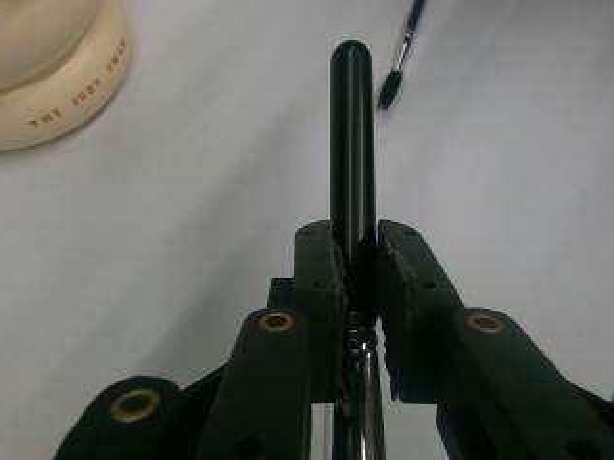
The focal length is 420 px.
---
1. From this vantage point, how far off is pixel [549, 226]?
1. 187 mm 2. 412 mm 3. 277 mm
1. 187 mm
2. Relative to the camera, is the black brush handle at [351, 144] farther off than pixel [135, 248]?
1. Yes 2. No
2. No
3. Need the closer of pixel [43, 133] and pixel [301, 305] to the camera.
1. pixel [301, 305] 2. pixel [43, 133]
1. pixel [301, 305]
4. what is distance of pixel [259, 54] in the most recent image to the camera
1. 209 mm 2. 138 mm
1. 209 mm
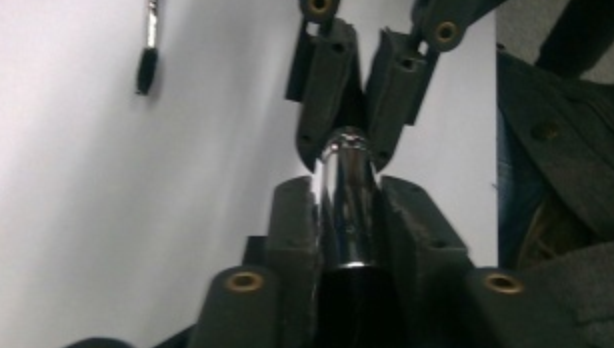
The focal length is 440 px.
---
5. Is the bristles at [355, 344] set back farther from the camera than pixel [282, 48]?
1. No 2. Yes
1. No
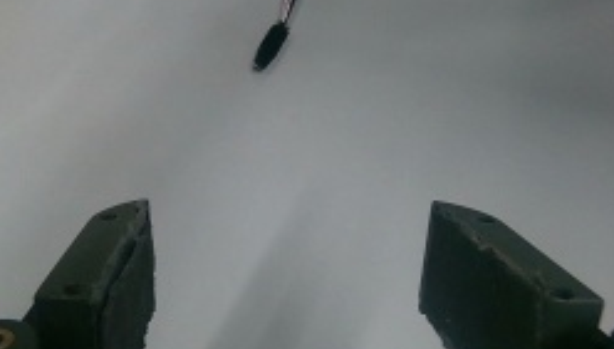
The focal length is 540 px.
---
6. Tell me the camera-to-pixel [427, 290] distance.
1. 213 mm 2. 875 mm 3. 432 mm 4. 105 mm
4. 105 mm
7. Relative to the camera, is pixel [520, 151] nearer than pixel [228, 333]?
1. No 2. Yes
1. No
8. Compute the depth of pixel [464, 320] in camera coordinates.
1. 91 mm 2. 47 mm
1. 91 mm
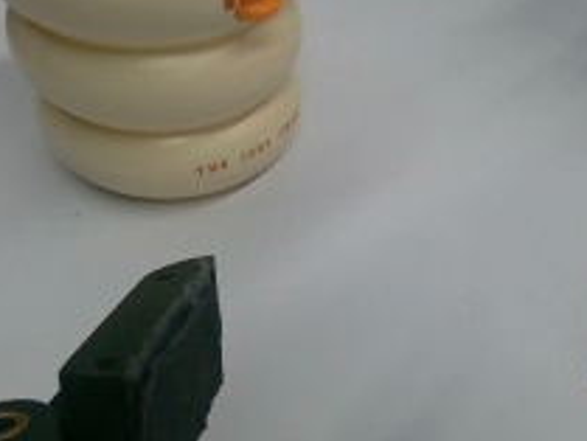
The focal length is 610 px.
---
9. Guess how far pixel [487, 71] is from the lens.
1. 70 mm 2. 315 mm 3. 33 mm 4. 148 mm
2. 315 mm
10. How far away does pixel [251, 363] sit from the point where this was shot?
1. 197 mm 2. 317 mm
1. 197 mm
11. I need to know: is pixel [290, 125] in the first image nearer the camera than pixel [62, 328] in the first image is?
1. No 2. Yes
1. No
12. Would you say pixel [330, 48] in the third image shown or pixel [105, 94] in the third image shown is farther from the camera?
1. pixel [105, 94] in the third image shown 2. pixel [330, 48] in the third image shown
2. pixel [330, 48] in the third image shown
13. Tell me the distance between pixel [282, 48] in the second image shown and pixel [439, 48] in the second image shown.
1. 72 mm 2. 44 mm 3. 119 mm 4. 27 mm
3. 119 mm
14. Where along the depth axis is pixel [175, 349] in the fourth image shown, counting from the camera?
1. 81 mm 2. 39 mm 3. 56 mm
1. 81 mm
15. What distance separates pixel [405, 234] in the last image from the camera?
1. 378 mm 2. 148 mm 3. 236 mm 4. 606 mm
3. 236 mm
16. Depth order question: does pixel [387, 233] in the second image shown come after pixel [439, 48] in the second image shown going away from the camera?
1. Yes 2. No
2. No
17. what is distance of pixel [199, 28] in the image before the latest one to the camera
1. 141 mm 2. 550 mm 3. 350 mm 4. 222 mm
4. 222 mm
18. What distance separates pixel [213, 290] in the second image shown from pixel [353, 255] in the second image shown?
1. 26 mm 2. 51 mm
1. 26 mm
